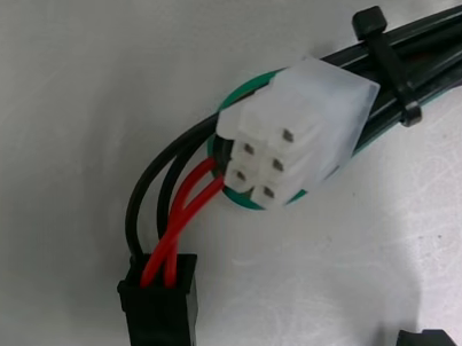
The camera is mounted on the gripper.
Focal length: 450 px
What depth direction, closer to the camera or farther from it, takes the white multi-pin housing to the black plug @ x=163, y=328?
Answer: farther
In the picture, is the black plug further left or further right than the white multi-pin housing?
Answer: left
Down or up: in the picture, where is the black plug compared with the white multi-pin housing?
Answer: down
